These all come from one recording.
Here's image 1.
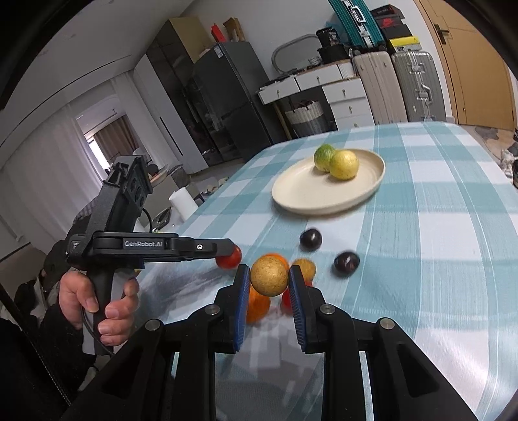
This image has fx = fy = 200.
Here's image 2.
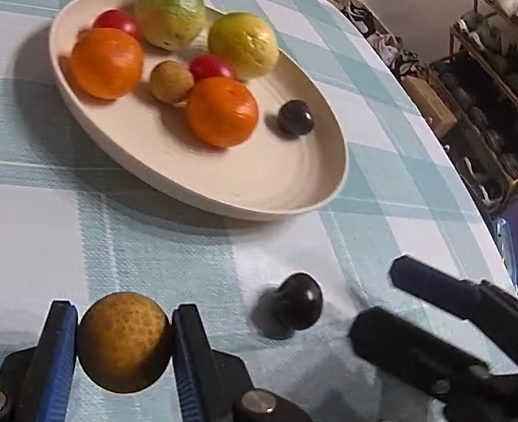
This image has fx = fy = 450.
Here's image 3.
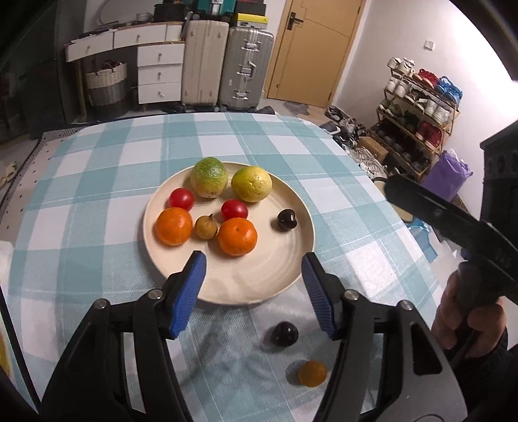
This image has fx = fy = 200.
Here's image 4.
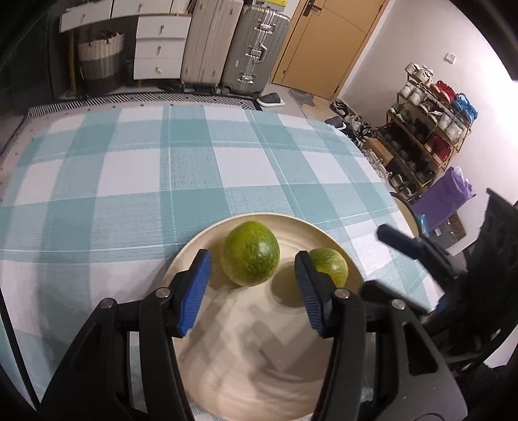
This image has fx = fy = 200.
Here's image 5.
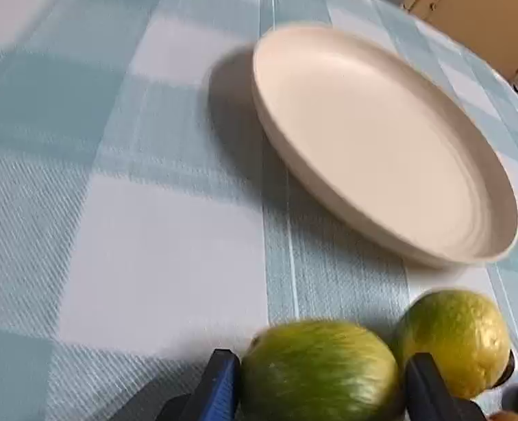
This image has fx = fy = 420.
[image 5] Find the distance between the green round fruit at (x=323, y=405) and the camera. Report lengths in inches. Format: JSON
{"estimate_in": 3.9}
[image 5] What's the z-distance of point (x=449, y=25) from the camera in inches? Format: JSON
{"estimate_in": 79.7}
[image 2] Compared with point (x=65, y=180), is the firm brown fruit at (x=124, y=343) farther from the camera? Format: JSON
{"estimate": false}
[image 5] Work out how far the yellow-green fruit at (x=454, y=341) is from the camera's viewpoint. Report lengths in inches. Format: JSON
{"estimate_in": 5.3}
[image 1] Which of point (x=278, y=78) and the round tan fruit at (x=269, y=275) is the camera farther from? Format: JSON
{"estimate": "point (x=278, y=78)"}
